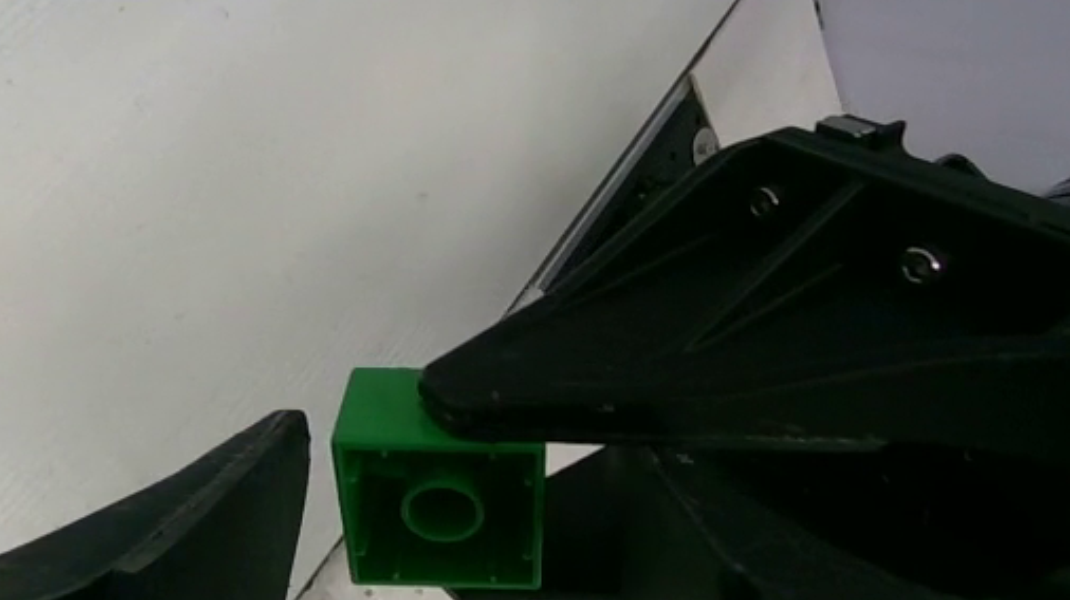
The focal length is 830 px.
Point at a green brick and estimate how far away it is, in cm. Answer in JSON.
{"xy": [440, 512], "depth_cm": 13.1}
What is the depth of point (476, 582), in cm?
13.3
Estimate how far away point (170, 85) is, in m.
0.329
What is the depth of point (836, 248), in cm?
13.7
